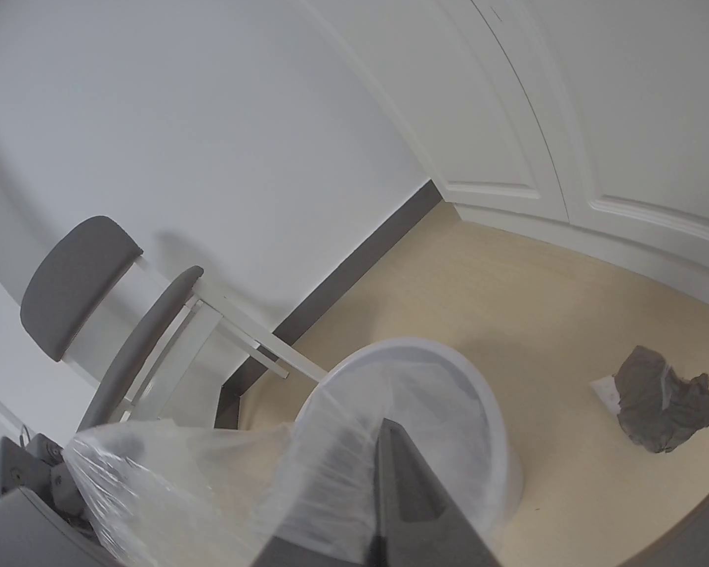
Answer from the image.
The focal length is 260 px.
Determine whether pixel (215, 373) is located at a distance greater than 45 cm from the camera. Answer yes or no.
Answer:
Yes
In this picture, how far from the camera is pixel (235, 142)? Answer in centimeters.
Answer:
67.9
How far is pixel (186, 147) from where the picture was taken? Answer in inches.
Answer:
25.2
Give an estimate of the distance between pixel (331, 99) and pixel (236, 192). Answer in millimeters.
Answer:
416
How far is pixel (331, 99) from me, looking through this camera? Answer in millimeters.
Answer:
702
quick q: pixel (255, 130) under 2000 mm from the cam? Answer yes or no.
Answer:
Yes
